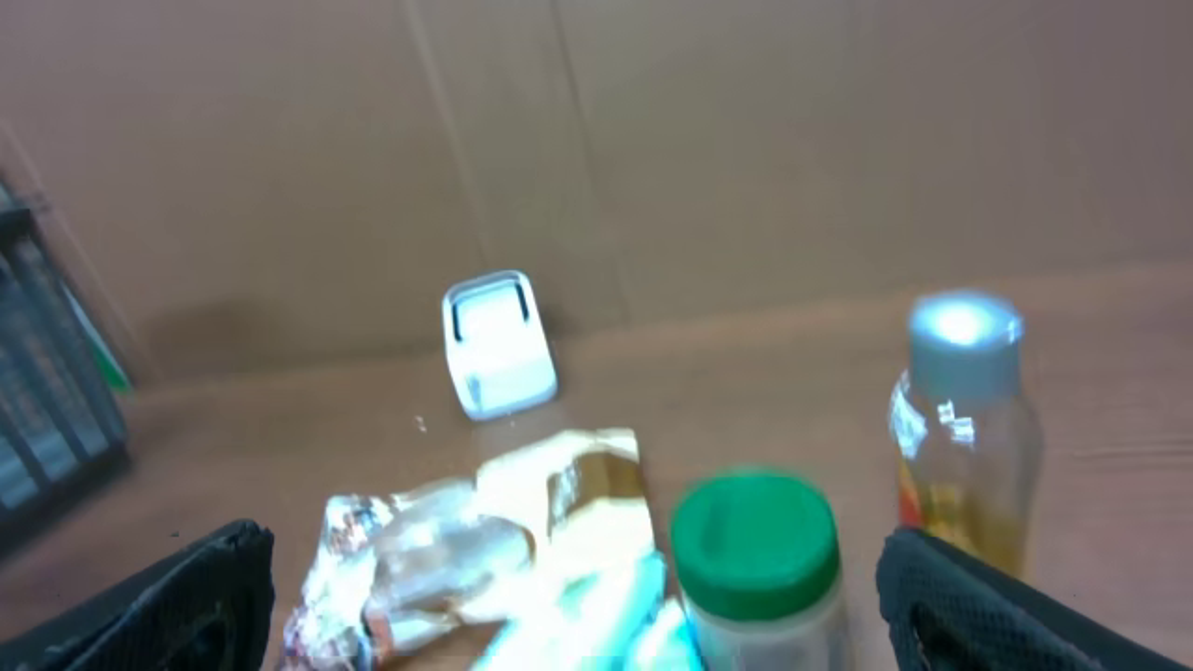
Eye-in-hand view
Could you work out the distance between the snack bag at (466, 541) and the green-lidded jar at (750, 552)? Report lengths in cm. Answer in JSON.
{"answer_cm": 18.9}
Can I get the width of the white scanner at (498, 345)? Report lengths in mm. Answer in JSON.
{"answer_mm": 92}
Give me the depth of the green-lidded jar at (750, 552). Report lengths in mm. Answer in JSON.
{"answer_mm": 230}
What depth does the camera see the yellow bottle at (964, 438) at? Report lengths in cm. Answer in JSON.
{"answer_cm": 19.4}
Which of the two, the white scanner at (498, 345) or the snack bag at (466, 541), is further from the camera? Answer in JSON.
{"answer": "white scanner"}
